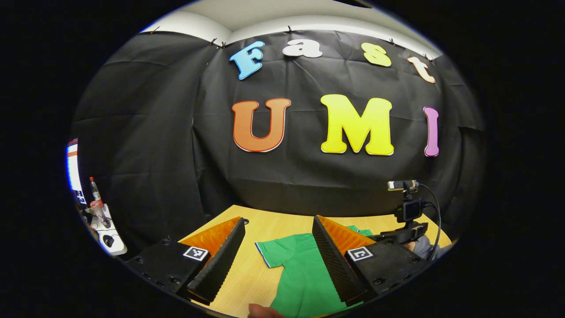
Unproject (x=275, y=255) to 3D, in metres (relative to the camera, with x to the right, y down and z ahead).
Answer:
(-0.017, 0.332, 0.350)

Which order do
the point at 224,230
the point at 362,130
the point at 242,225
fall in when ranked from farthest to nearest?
1. the point at 362,130
2. the point at 242,225
3. the point at 224,230

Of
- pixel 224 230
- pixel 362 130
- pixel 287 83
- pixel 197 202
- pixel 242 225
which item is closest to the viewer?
pixel 224 230

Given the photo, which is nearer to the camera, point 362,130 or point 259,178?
point 362,130

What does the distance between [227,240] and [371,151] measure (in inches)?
24.72

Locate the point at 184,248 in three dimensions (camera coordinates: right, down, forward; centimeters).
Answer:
(-6.5, 6.6, 5.9)

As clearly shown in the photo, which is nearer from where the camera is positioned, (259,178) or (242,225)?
(242,225)

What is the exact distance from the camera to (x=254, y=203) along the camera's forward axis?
70.6 centimetres

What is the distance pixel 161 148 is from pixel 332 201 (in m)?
0.914

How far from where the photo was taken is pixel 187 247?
62mm

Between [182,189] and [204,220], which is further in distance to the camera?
[204,220]

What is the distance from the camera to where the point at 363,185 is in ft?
1.772

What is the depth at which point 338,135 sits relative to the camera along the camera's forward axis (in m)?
0.565

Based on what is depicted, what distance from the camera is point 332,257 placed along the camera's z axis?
2.87 inches

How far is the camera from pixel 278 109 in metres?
0.647

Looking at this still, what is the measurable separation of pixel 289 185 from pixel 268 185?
101 millimetres

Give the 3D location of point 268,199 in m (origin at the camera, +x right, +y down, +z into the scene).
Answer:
(-0.065, 0.216, 0.680)

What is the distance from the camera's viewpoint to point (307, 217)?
61.3 cm

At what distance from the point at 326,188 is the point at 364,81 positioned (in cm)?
65.7

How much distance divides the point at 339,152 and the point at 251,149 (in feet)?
1.357

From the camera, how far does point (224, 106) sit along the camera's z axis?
71.3 cm

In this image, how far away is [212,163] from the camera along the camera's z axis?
0.727 meters

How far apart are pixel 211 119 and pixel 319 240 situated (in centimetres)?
81.8
